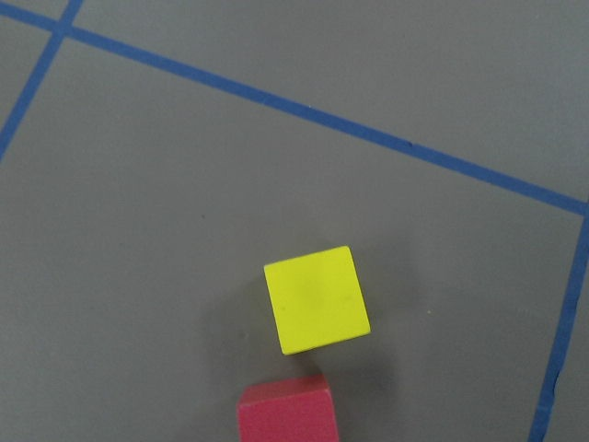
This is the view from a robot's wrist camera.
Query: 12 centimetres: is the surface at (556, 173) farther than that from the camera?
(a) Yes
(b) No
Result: (a)
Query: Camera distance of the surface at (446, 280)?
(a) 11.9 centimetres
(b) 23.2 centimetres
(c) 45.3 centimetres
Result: (b)
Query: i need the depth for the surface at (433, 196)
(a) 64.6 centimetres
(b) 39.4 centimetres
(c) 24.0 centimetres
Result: (c)
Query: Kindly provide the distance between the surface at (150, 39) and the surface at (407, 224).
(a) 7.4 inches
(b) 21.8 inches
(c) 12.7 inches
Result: (a)
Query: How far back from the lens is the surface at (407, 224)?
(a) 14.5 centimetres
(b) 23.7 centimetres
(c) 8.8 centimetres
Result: (b)
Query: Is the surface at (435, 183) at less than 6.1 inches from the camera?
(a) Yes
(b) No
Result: (b)
